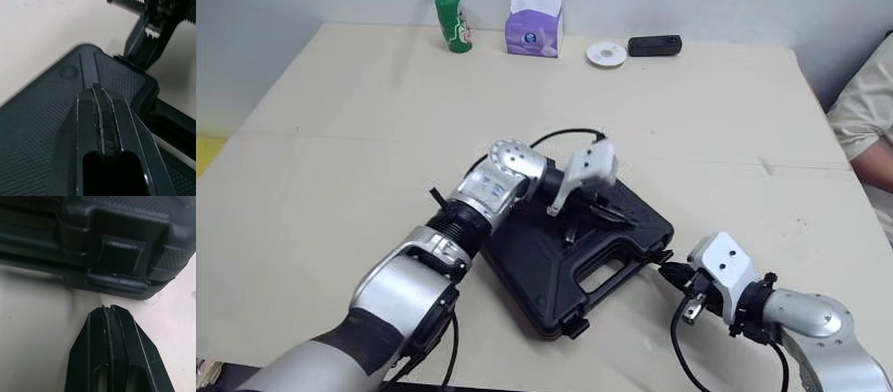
1. Please estimate how far the lid at (32, 145) lies from the spot at pixel (153, 6). Answer in a sentence.
The estimated distance from the spot at pixel (153, 6) to the lid at (32, 145) is 13.0 cm.
2. quick q: the spot at pixel (153, 6) farther from cam than the spot at pixel (4, 151)?
yes
3. What's the 3D distance the spot at pixel (25, 177) to the spot at pixel (77, 110)? Answer in a sentence.
The segment joining the spot at pixel (25, 177) and the spot at pixel (77, 110) has a length of 4.5 cm.
4. Which is nearer in depth, the spot at pixel (77, 110) or the spot at pixel (188, 179)? Answer in a sentence.
Measured from the camera, the closer of the spot at pixel (77, 110) and the spot at pixel (188, 179) is the spot at pixel (77, 110).
5. Estimate how far from the lens the lid at (32, 145) is. Answer in a sentence.
The z-distance from the camera to the lid at (32, 145) is 9.3 cm.
